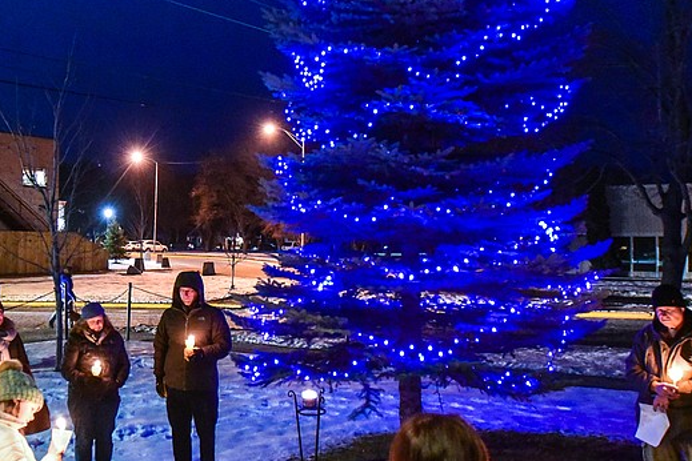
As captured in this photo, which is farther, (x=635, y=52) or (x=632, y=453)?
(x=635, y=52)

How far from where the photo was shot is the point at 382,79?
841 cm

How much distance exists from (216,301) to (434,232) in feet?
68.6

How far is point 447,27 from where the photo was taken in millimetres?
8389

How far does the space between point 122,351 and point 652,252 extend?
49979 mm

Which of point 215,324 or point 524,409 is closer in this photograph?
point 215,324

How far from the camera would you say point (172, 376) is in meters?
7.63

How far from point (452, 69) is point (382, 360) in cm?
278

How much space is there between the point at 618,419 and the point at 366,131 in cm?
594

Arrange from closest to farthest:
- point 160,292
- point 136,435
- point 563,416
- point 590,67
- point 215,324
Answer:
1. point 215,324
2. point 136,435
3. point 563,416
4. point 590,67
5. point 160,292

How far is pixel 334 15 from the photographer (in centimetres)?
825

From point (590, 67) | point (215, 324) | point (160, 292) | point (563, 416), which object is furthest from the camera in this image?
point (160, 292)

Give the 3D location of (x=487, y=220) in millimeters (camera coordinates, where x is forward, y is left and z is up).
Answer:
(8158, -1246, 99)

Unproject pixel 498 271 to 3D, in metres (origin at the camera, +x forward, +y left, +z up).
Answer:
(8.26, -1.35, -0.36)

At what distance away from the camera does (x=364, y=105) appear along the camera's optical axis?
8210 mm

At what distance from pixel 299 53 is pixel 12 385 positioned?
523 centimetres

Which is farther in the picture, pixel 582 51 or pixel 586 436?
pixel 586 436

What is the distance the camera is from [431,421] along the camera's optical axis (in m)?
2.99

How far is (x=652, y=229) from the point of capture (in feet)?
171

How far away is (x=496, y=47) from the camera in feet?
27.0

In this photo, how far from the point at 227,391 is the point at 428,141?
6.33 m

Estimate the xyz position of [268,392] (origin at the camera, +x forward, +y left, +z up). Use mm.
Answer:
(12965, 1186, -2431)

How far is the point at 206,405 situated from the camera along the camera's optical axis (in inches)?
303
